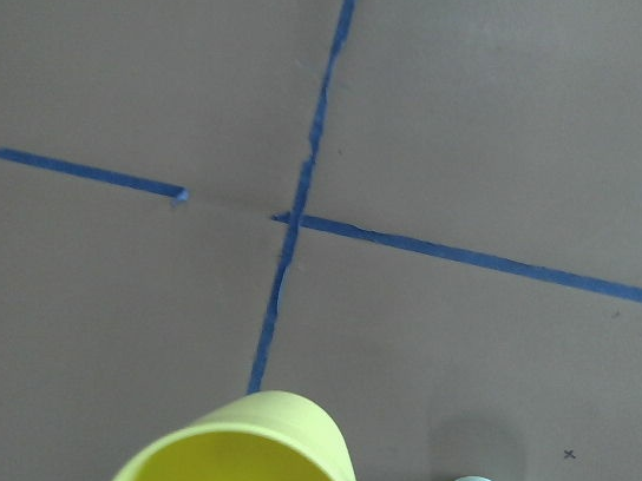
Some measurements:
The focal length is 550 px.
- How far is the spot at (352, 335) from me, looking through this camera? [inches] Just the number.
= 16.3
- Is the separation between the spot at (485, 402) and the camera under 32 in? Reply YES or NO.
= YES
- What's the range from the camera to the spot at (604, 107)? [inches] Just the number.
= 15.7
- How much distance separates the camera from the spot at (90, 68)? [inches] Just the number.
= 17.5
